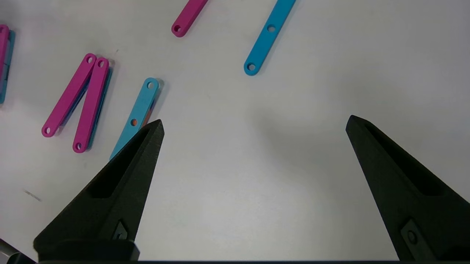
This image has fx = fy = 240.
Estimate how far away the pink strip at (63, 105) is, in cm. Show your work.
Actual span ~ 12.9 cm
Edge pixels: (45, 136), (94, 55)
Span in pixels = sqrt((94 - 45)**2 + (136 - 55)**2) = 95 px
Distance = focal length * actual span / span in pixels = 240 * 12.9 / 95 = 32.6 cm
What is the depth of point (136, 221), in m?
0.092
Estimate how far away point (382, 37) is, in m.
0.254
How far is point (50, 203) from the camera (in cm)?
32.1
